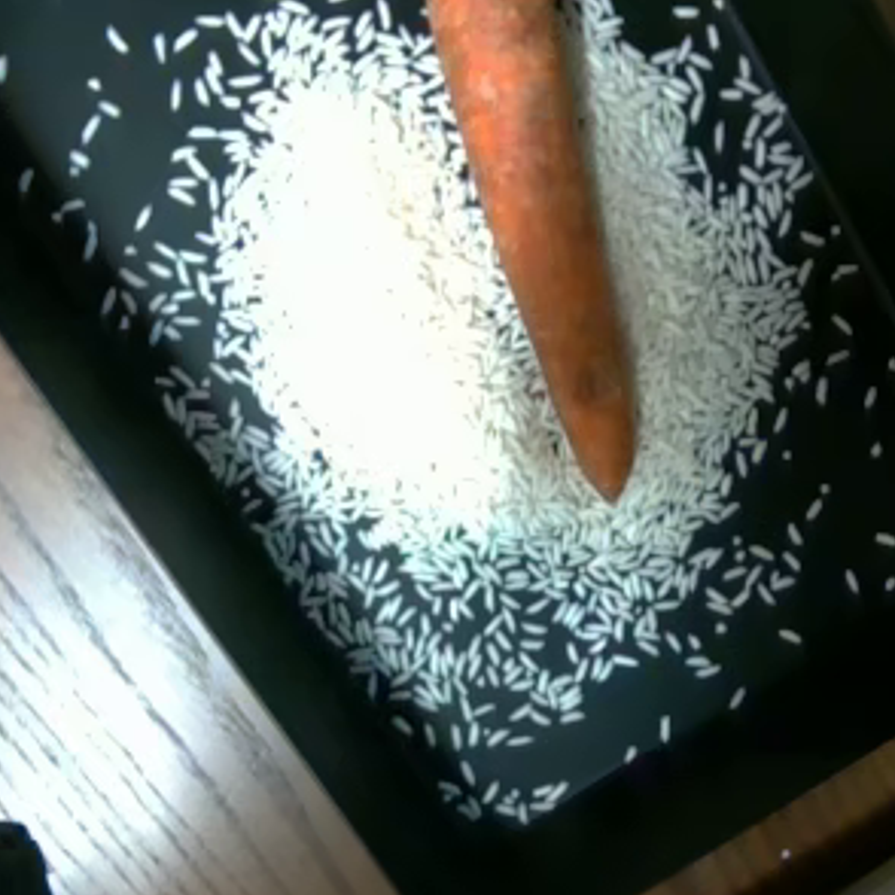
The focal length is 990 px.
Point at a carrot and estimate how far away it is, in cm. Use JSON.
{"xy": [531, 114], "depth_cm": 21.0}
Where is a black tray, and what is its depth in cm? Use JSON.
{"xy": [503, 887], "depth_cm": 25.0}
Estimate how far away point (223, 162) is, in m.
0.230
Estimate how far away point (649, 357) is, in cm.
24.4
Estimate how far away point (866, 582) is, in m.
0.258
